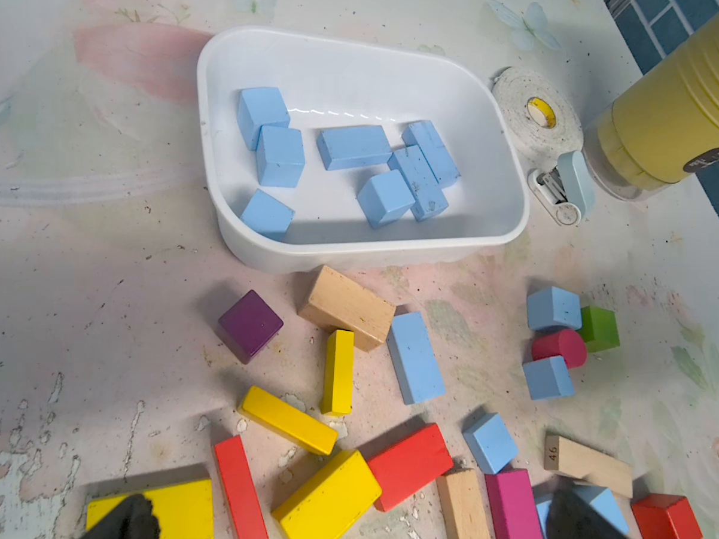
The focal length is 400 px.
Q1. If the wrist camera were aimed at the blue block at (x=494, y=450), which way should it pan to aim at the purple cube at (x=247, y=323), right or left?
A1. left

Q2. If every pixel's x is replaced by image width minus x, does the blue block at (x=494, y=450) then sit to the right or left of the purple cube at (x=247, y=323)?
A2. left

